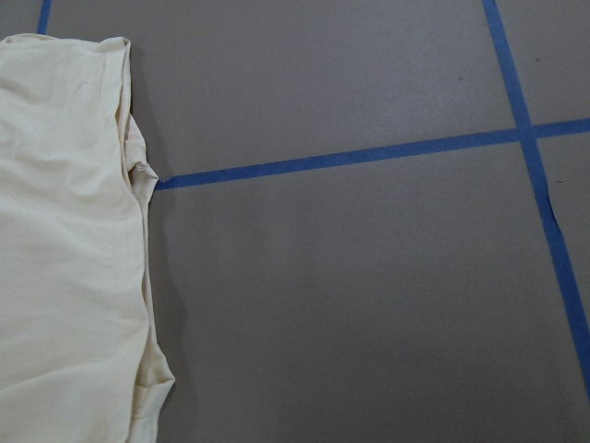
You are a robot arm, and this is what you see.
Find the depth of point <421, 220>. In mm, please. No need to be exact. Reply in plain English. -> Point <421, 220> is at a depth of 282mm.
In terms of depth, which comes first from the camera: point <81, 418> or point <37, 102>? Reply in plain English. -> In the comparison between point <81, 418> and point <37, 102>, the closer to the camera is point <81, 418>.
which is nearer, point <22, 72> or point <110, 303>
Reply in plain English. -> In the comparison between point <22, 72> and point <110, 303>, the closer to the camera is point <110, 303>.
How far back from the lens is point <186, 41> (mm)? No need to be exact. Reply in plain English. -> The distance from the camera to point <186, 41> is 372mm.
